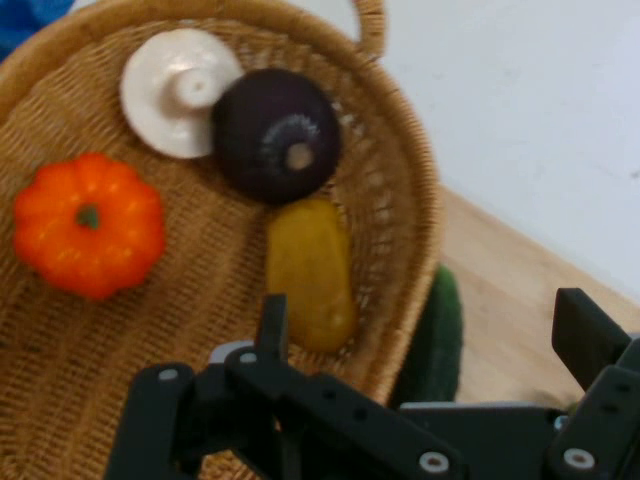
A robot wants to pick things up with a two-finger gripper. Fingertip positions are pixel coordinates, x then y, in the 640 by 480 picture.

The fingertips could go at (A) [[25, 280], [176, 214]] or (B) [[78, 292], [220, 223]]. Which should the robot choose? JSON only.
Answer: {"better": "A", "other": "finger_hits_object"}

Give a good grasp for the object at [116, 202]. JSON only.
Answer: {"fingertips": [[20, 269], [165, 194]]}

